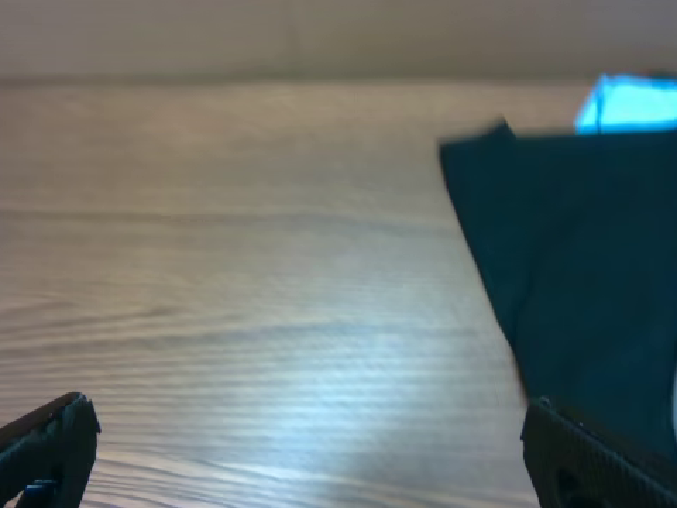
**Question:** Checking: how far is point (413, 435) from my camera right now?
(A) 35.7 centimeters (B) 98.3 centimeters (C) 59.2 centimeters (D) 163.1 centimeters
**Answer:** A

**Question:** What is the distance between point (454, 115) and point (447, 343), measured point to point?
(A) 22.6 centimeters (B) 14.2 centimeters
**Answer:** A

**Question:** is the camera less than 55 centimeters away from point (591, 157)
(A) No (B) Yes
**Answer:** B

